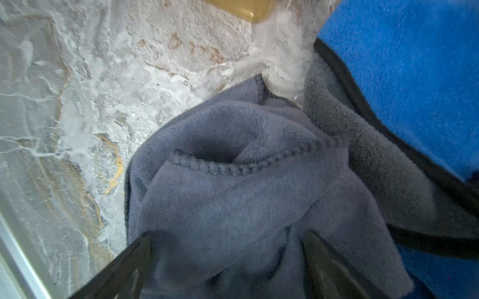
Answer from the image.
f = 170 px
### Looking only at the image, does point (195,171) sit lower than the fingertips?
No.

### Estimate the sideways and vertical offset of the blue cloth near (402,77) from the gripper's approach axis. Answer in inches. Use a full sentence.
The alignment correction needed for the blue cloth near (402,77) in the end effector's frame is 4.5 inches to the right and 3.0 inches up.

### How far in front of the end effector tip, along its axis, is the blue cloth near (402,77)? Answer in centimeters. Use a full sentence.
Moving straight along its axis, the tool tip reaches the level of the blue cloth near (402,77) after 5.8 centimeters.

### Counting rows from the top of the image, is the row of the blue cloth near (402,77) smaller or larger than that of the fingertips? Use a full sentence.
The row number is smaller for the blue cloth near (402,77).

